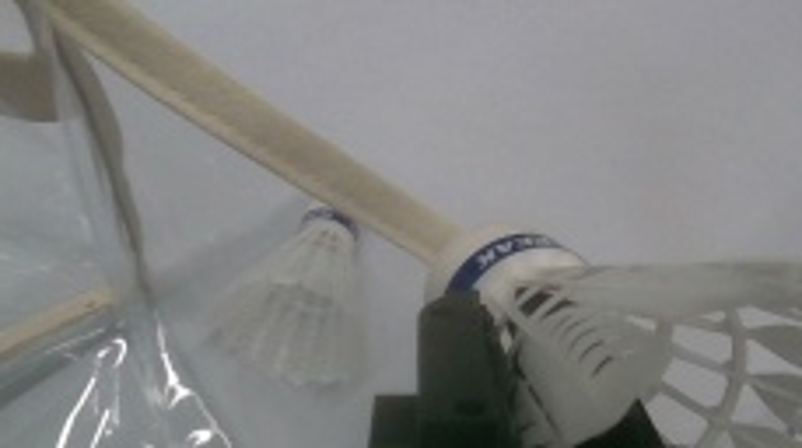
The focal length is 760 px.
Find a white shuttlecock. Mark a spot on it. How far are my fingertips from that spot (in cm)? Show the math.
Where the fingertips would meet: pixel (489, 358), depth ≈ 11.4 cm
White shuttlecock: pixel (285, 320), depth ≈ 32.9 cm
Ahead = object depth − fingertip depth = 32.9 − 11.4 = 21.5 cm
Right of the fingertips ≈ -7.0 cm
Down from the fingertips ≈ -0.2 cm
Total distance = √(ahead² + right² + down²) = √(21.5² + (-7.0)² + (-0.2)²) = 22.6 cm
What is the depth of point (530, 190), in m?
0.392
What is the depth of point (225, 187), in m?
0.340
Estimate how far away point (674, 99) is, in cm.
44.5
